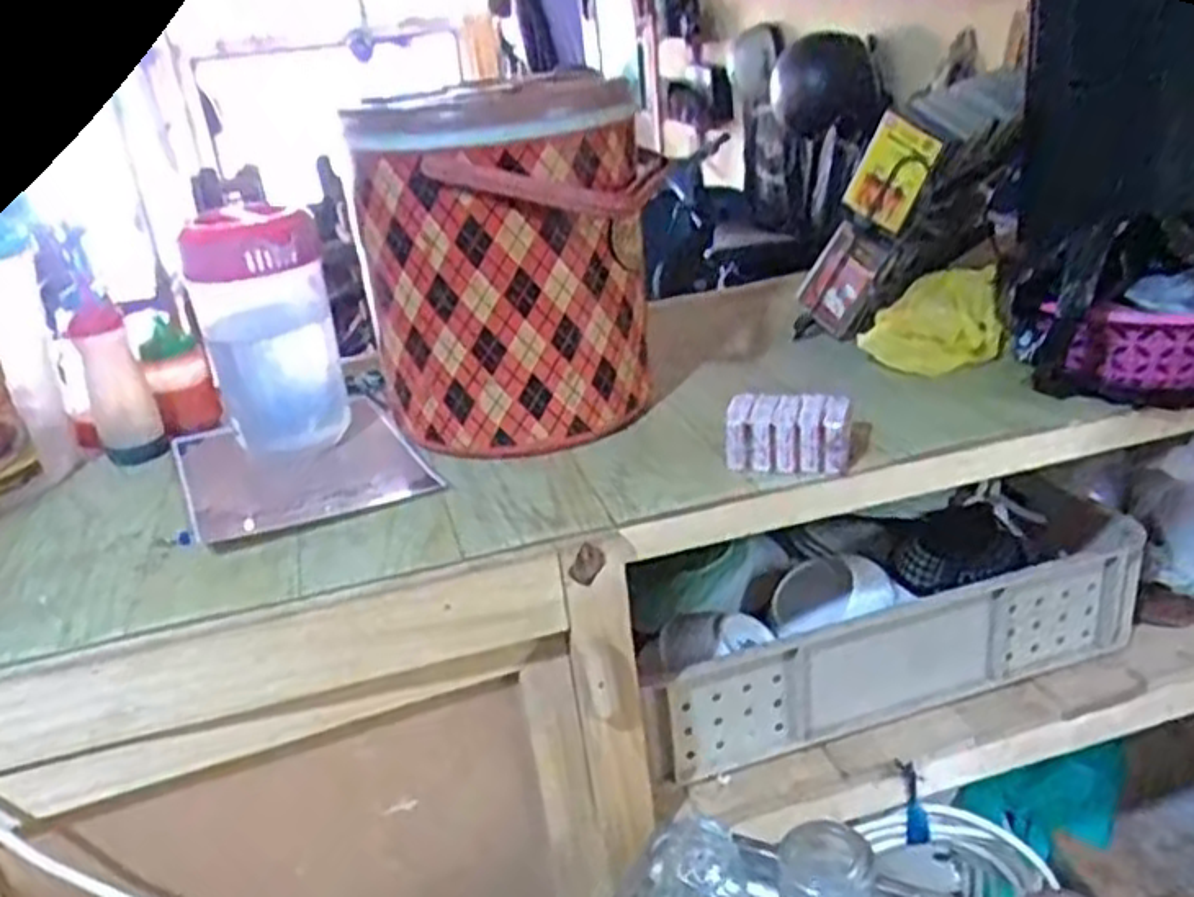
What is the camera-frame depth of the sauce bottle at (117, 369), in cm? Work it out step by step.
Opposite edges: (86, 297), (140, 463)
True size across the line of sight ≈ 18.0 cm
Size in the image = sqrt((140 - 86)^2 + (463 - 297)^2) = 175 px
Focal length ≈ 980 px
Depth = focal length * true size / size in the image = 980 * 18.0 / 175 = 100.8 cm
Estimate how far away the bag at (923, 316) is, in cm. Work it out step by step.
Opposite edges: (856, 337), (1002, 337)
True size across the line of sight ≈ 15.3 cm
Size in the image = 1002 - 856 = 146 px
Depth = focal length * true size / size in the image = 980 * 15.3 / 146 = 102.7 cm
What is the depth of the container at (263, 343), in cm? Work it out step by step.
Opposite edges: (241, 204), (286, 451)
True size across the line of sight ≈ 24.9 cm
Size in the image = sqrt((286 - 241)^2 + (451 - 204)^2) = 251 px
Depth = focal length * true size / size in the image = 980 * 24.9 / 251 = 97.2 cm
